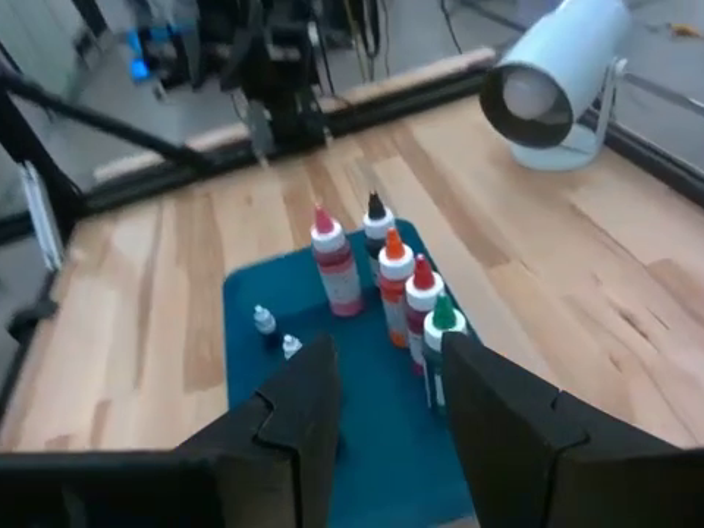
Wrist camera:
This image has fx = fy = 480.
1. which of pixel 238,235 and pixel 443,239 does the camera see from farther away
Pixel 238,235.
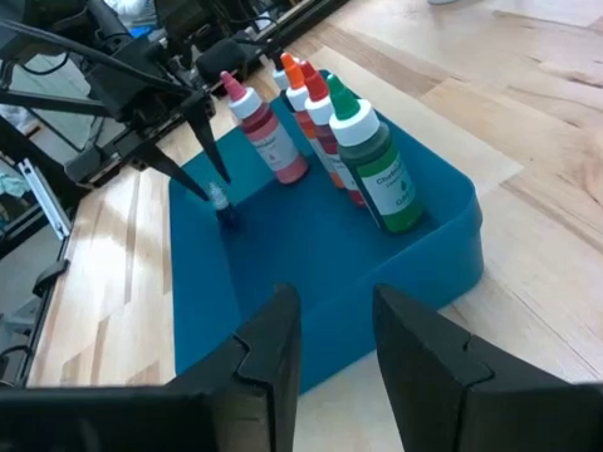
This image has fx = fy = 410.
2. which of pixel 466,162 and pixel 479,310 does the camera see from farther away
Pixel 466,162.
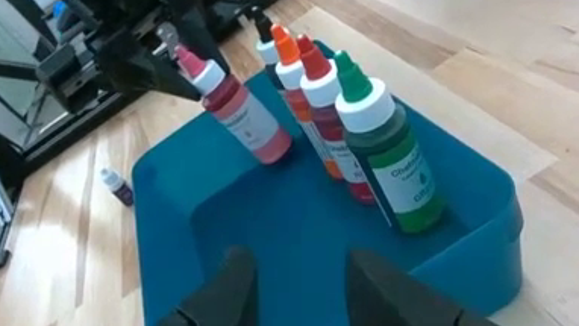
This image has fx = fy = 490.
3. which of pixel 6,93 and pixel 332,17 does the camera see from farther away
Pixel 6,93.
